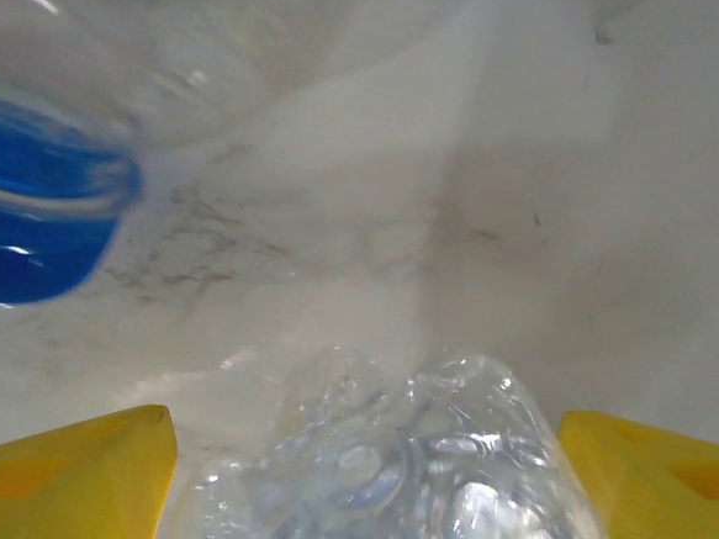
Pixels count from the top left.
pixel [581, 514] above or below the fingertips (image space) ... Below
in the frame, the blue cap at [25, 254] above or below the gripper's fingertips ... Above
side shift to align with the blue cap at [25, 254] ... Left by 49 millimetres
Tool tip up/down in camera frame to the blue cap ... Up
